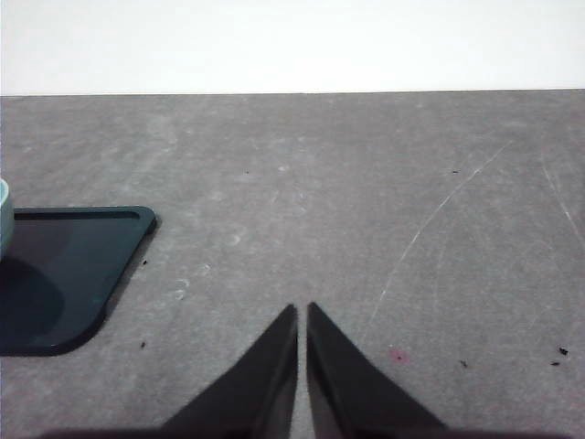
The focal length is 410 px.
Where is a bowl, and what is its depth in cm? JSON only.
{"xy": [6, 209], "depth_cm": 29.6}
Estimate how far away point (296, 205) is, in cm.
39.2
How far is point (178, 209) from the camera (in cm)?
39.0
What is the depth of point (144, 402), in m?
0.226
